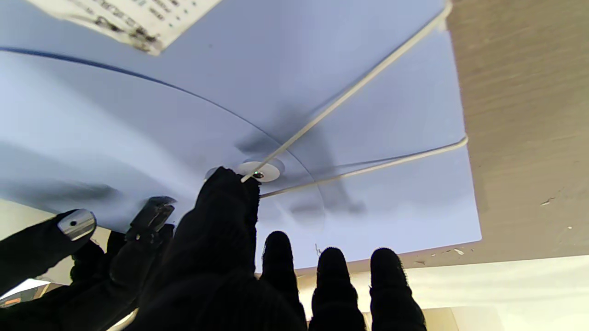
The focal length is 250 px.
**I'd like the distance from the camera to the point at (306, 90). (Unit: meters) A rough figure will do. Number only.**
0.10

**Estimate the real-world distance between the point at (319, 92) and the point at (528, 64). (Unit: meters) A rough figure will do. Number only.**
0.09

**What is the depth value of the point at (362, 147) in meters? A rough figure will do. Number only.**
0.12

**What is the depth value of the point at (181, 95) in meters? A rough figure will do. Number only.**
0.10

